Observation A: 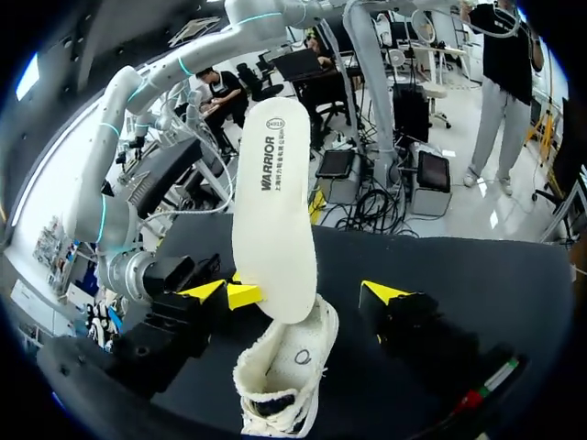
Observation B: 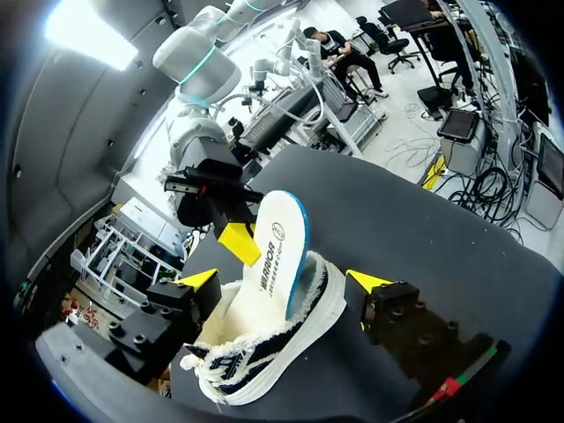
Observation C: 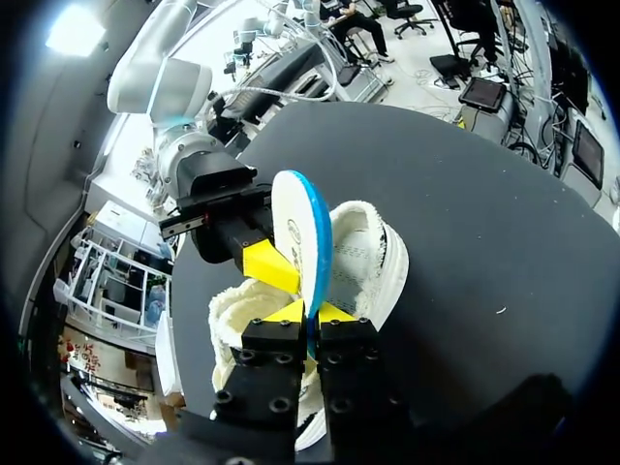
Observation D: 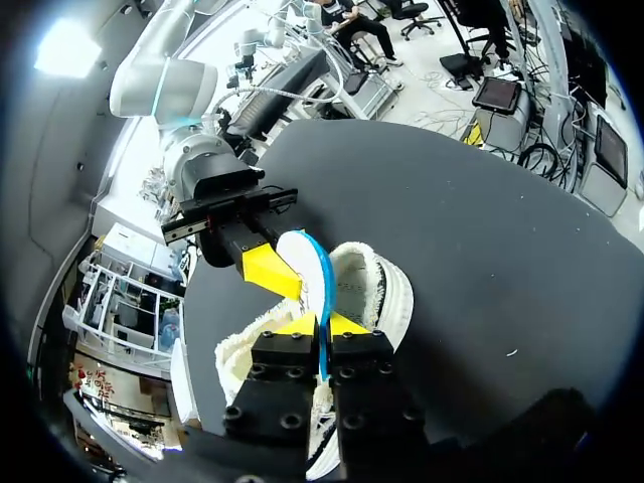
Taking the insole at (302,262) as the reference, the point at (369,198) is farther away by 10.1 cm.
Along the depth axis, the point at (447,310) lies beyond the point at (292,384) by 6.9 cm.
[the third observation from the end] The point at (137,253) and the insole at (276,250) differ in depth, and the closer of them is the insole at (276,250).
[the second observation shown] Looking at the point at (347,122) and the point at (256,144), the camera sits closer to the point at (256,144).
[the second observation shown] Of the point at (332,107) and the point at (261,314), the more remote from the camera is the point at (332,107).
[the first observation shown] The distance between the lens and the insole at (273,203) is 17.5 cm.
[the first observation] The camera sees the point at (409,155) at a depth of 101.4 cm.
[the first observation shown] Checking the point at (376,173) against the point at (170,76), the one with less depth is the point at (170,76).
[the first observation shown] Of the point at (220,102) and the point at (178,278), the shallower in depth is the point at (178,278).
